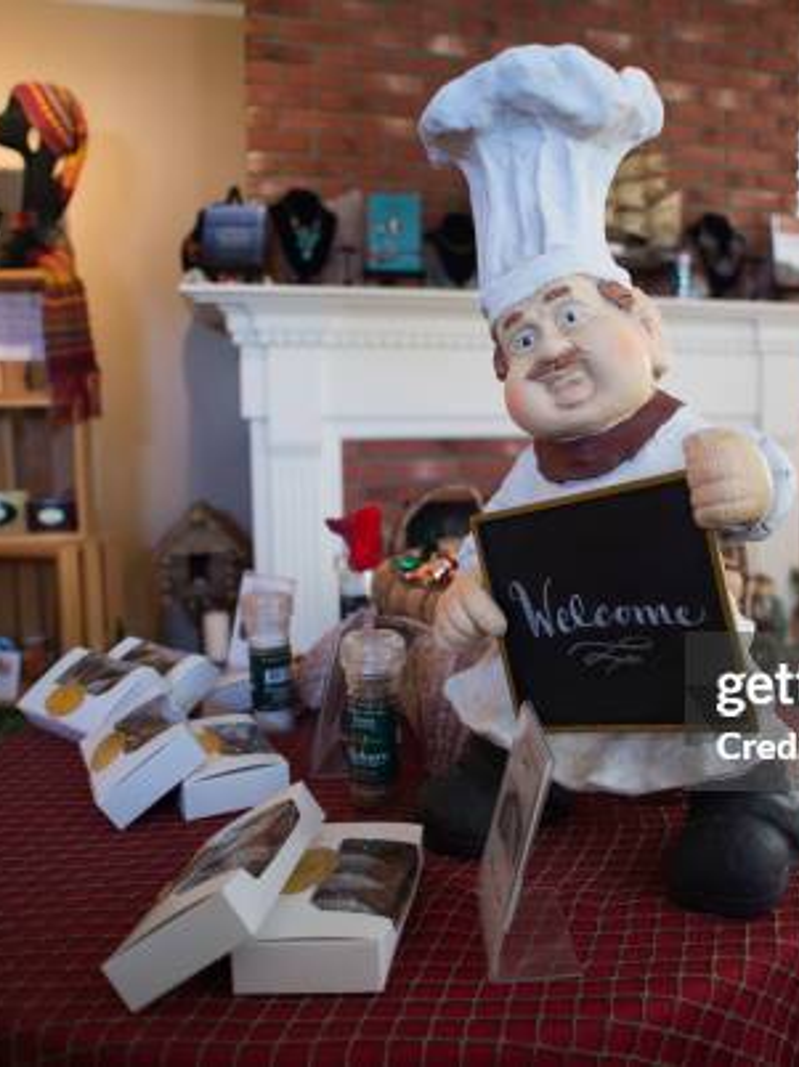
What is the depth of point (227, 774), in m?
0.99
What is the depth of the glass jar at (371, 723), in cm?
105.1
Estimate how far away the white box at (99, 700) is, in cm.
117.8
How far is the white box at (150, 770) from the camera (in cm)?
96.2
